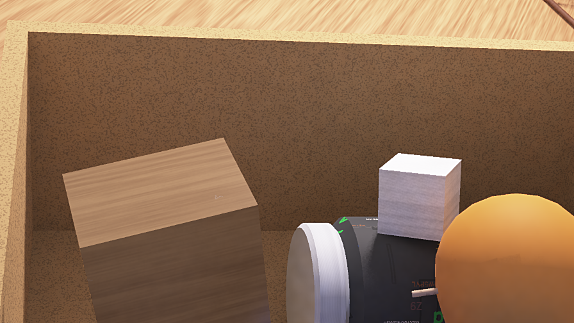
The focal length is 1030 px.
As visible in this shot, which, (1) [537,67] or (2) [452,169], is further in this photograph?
(1) [537,67]

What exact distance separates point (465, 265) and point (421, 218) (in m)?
0.055

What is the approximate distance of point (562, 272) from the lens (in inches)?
14.73

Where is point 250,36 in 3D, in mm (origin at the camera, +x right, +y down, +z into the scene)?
(-17, -58, 478)

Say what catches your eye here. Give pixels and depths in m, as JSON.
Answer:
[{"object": "block", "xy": [170, 238], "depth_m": 0.323}, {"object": "cube", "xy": [418, 196], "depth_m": 0.435}]

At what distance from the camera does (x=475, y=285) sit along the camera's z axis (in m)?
0.380

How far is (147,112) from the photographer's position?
492mm

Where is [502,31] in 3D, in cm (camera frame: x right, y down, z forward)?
(16.2, -9.8, 77.3)

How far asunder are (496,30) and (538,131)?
0.253 m

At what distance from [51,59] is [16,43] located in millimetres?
23

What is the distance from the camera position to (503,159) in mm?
544

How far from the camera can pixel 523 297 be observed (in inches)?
14.67

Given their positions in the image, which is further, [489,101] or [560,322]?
[489,101]

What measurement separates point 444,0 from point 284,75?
34.6cm

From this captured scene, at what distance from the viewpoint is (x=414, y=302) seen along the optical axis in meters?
0.432

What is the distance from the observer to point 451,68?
1.649ft

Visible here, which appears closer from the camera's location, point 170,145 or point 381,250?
point 381,250

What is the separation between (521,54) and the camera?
19.82 inches
